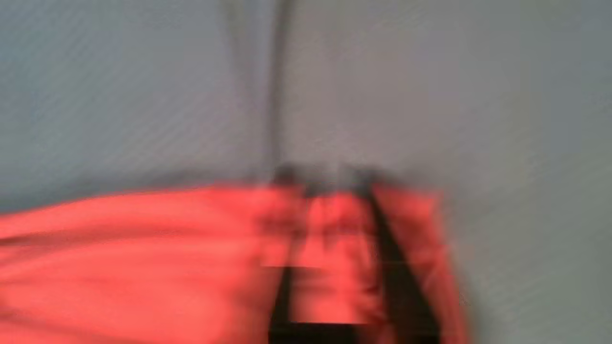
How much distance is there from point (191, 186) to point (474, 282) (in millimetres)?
206

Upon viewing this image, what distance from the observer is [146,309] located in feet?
0.613

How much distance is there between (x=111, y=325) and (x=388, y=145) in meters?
0.214

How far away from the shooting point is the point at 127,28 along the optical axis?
21.2 centimetres

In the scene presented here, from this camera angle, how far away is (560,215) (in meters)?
0.189

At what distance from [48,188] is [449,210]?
0.298 meters

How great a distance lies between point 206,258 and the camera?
0.585 ft

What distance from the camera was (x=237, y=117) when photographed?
20.9 cm

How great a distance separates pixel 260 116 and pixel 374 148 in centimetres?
7.8

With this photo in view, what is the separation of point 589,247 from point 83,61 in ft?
1.186

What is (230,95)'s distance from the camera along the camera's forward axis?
0.208 m

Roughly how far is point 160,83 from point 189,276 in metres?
0.132

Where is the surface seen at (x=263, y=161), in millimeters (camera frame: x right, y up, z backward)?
(-30, 8, -211)

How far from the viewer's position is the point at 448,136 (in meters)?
0.192

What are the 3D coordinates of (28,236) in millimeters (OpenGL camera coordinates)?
(-176, -40, -193)

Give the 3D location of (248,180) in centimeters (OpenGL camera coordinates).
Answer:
(-4.1, -0.5, -21.4)

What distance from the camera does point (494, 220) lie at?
0.643 feet

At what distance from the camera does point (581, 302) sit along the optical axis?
0.645 ft
